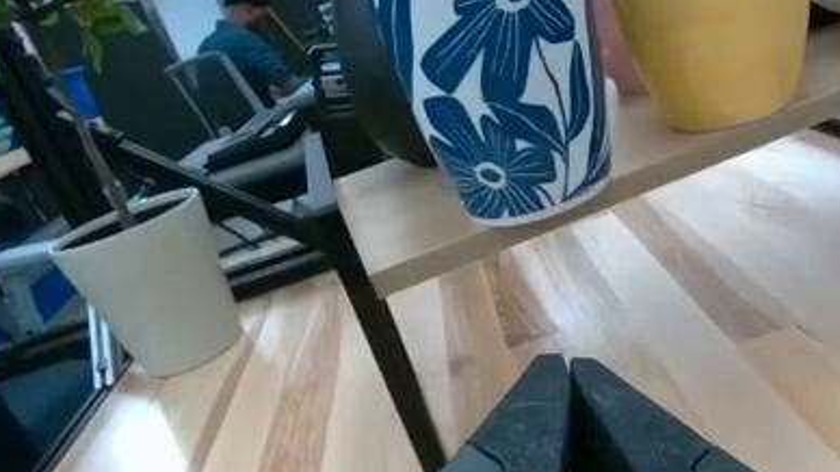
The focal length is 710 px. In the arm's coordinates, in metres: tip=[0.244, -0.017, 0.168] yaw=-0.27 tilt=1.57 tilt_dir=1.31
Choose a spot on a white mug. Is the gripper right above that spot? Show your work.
White mug: at (490, 68)
Where the gripper would land: below the picture
Error right in the picture ~ -0.006 m
Error up in the picture ~ 0.172 m
Picture right, in the arm's axes = (cos(yaw), sin(yaw)) = (cos(-0.27), sin(-0.27)) = (0.964, -0.267)
Picture up, in the arm's axes = (-sin(yaw), cos(yaw)) = (0.267, 0.964)
Move = error right * picture right + error up * picture up = -0.006 * (0.964, -0.267) + 0.172 * (0.267, 0.964) = (0.040, 0.167) m
Target = tip + move = (0.244, -0.017) + (0.040, 0.167) = (0.284, 0.150) m
Distance to move = sqrt(0.040**2 + 0.167**2) = 0.172 m
Lined up (within 0.02 m)? 0.172 >= 0.02, so no
